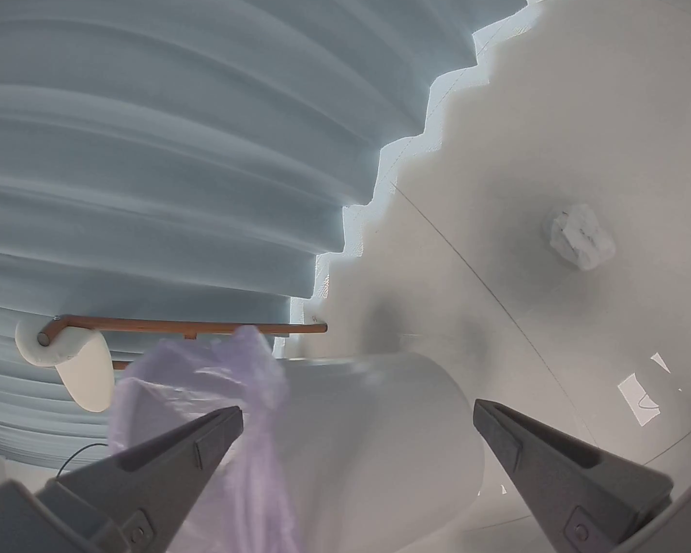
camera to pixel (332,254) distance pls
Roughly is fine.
31in.
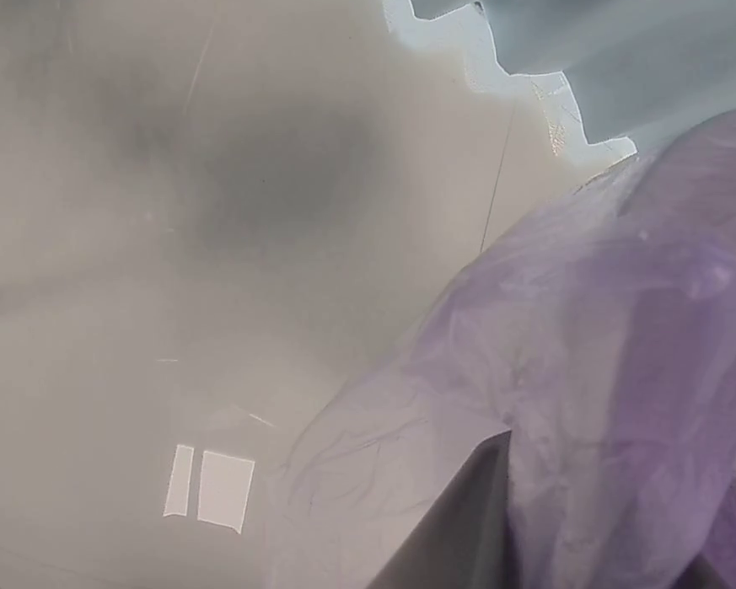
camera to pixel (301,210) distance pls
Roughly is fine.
19in.
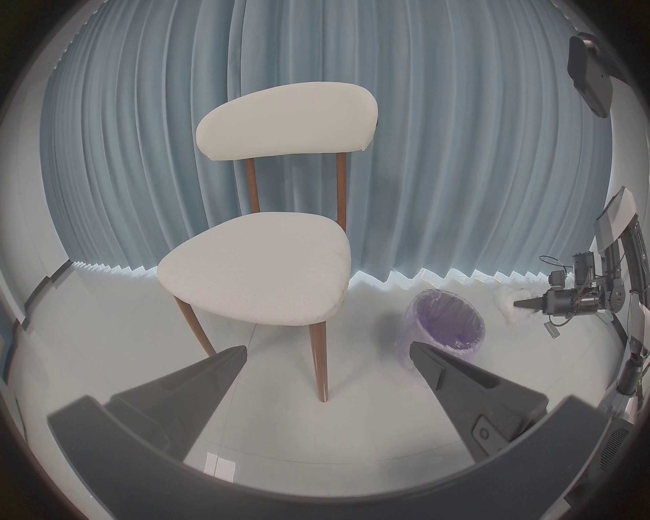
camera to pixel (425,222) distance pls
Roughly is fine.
27in.
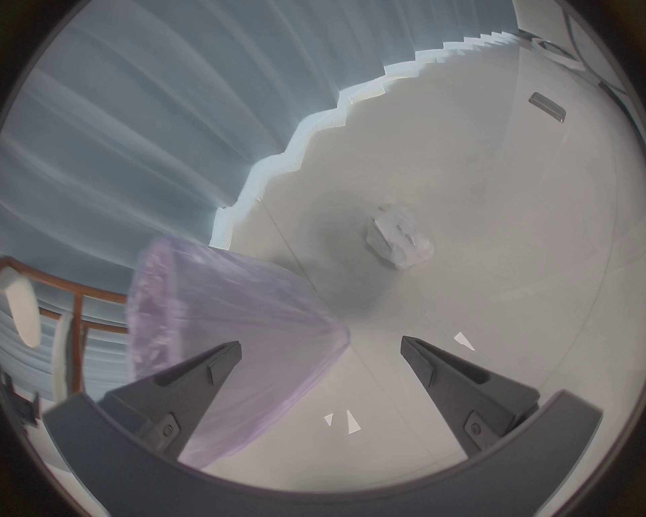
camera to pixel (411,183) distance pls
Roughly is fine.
11in.
